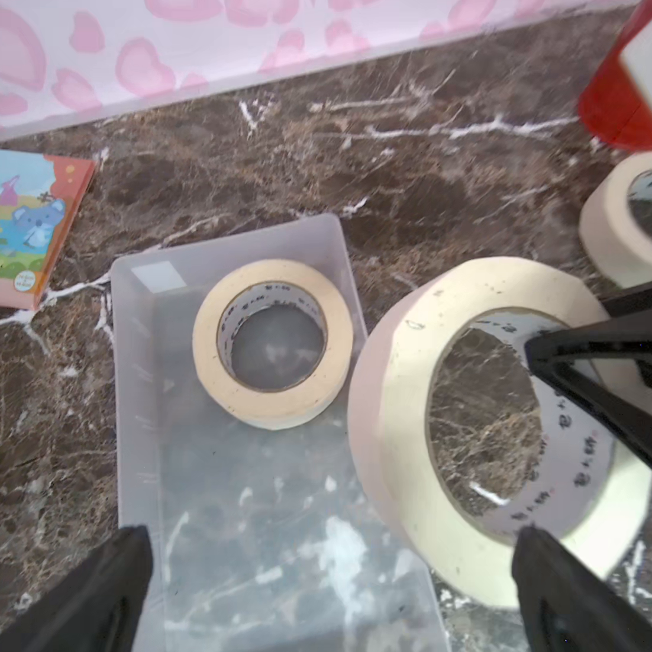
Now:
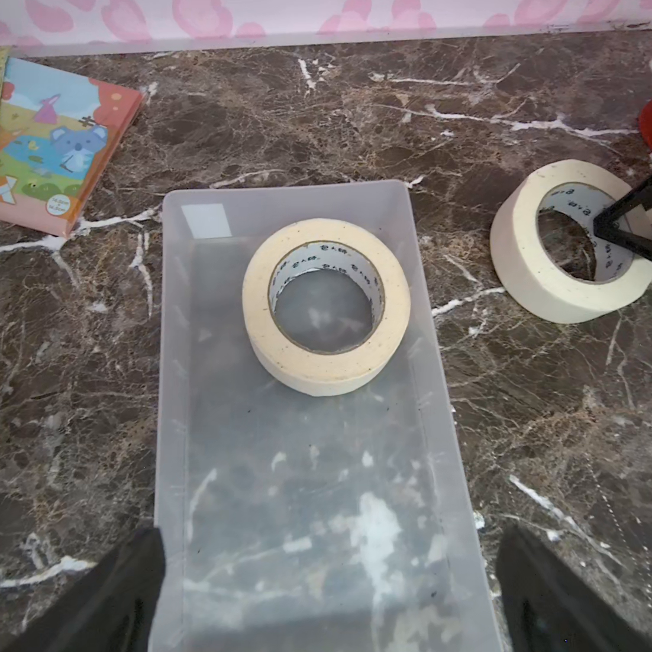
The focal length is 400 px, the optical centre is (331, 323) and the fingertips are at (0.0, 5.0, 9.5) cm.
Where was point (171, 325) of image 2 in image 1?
[131, 383]
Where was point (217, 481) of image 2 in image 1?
[189, 524]
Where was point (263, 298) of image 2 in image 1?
[212, 346]
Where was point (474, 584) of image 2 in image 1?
[435, 594]
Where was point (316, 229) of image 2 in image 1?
[258, 272]
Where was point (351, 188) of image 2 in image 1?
[287, 228]
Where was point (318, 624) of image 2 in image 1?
[292, 649]
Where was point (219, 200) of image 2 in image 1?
[165, 258]
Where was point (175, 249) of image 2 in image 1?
[130, 311]
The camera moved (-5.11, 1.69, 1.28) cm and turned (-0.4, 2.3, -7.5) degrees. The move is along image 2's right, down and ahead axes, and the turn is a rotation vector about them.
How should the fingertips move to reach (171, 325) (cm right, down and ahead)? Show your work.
Match in image 1: (131, 383)
Lens distortion: small
Corrected for the turn = (131, 383) rotated by (0.4, -2.3, 7.5) degrees = (105, 353)
Shift in x = 105 - 171 = -66 px
Pixels from centre = 105 - 331 = -226 px
Depth = (focal length × move right - pixels from centre × move ahead) / shift = (400 × (-5.11) - (-226) × 1.28) / (-66) = (-2044 - (-289.28)) / (-66) = -1754.72 / (-66) = 26.6 cm
Right of the camera = (x - centre x) × depth / focal length = (171 - 331) × 26.6 / 400 = -10.6 cm
Down from the camera = (y - centre y) × depth / focal length = (325 - 323) × 26.6 / 400 = 0.1 cm
Offset = (right, down, depth) - fingertips = (-10.6, 0.1, 26.6) - (0.0, 5.0, 9.5) = (-10.6, -4.9, 17.1) cm
Between the fingers? no
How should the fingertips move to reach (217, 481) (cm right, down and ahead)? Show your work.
Match in image 1: (189, 524)
Lens distortion: small
Corrected for the turn = (189, 524) rotated by (0.4, -2.3, 7.5) degrees = (146, 502)
Shift in x = 146 - 217 = -71 px
Pixels from centre = 146 - 331 = -185 px
Depth = (focal length × move right - pixels from centre × move ahead) / shift = (400 × (-5.11) - (-185) × 1.28) / (-71) = (-2044 - (-236.8)) / (-71) = -1807.2 / (-71) = 25.5 cm
Right of the camera ≈ -7.2 cm
Down from the camera ≈ 9.5 cm
Offset = (right, down, depth) - fingertips = (-7.2, 9.5, 25.5) - (0.0, 5.0, 9.5) = (-7.2, 4.5, 16.0) cm
Between the fingers? no
